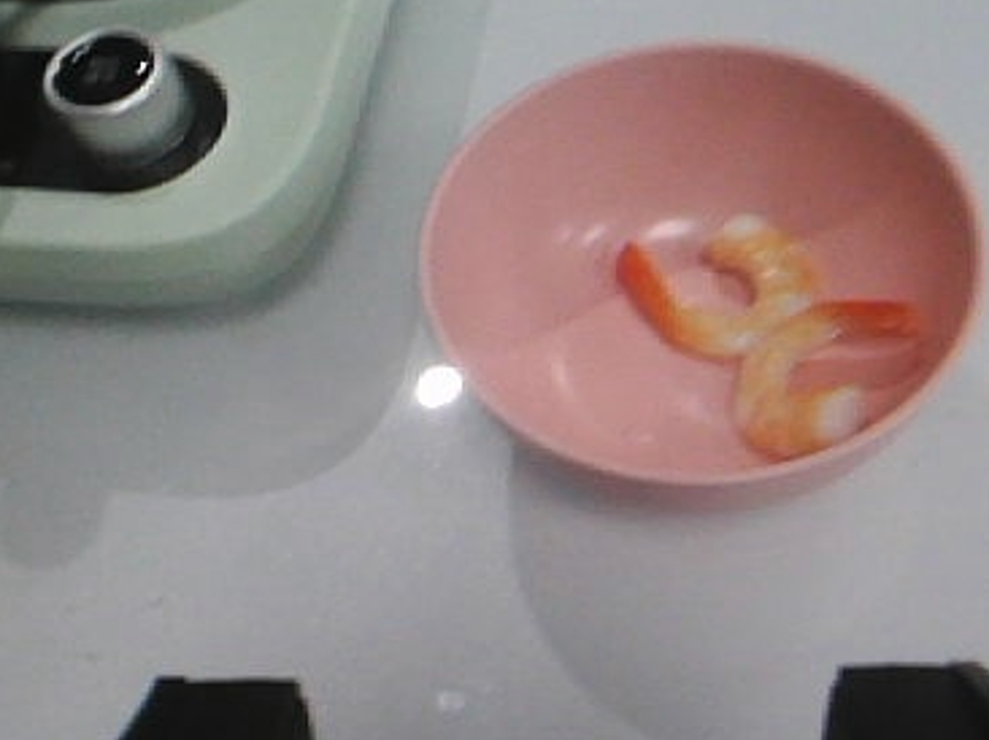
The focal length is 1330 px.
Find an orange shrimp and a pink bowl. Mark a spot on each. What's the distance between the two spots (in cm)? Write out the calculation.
Orange shrimp: at (747, 249), depth ≈ 34.7 cm
Pink bowl: at (644, 147), depth ≈ 34.8 cm
Gap in the image plane ≈ 3.8 cm
Depth gap = 34.8 − 34.7 = 0.1 cm
Distance = √(gap in the image plane² + depth gap²) = √(3.8² + 0.1²) = 3.8 cm
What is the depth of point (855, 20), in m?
0.417
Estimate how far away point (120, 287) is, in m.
0.342
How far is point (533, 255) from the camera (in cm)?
34.4
